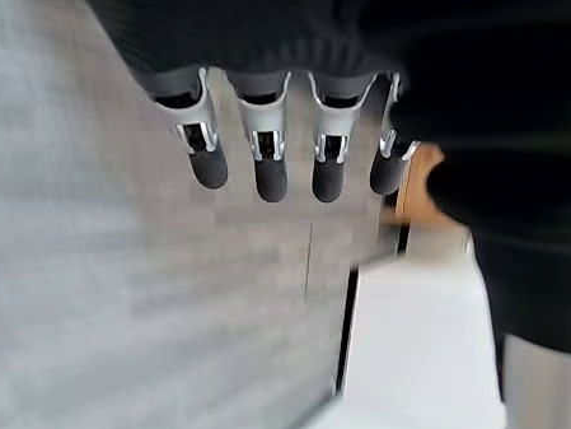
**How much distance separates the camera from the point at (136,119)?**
73.0cm.

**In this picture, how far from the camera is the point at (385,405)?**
148.8cm.

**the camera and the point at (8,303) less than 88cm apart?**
Yes.

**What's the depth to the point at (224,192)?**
92.6cm.

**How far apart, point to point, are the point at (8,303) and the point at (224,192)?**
46.3cm.

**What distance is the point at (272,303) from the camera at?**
115.3cm.

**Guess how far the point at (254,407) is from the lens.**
116.8cm.

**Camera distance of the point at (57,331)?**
67.1cm.

